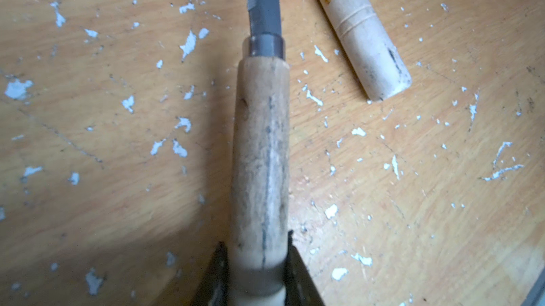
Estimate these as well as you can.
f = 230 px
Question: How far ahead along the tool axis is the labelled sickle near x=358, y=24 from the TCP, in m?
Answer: ~0.081 meters

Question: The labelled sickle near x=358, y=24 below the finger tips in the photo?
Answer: no

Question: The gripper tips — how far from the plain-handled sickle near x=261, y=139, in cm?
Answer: ~4.8 centimeters

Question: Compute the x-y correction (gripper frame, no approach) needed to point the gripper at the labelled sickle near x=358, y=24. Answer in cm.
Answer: right 6.2 centimeters / up 7.9 centimeters

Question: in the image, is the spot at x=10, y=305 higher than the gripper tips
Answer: no

